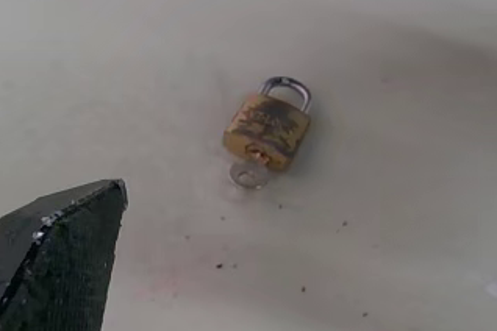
(1) open gripper how much for the padlock?
A) 23 millimetres
B) 43 millimetres
C) 12 millimetres
Solution: A) 23 millimetres
(2) Please tell me the depth of the padlock as seen from the camera.
A) 356 millimetres
B) 64 millimetres
C) 201 millimetres
D) 114 millimetres
Solution: C) 201 millimetres
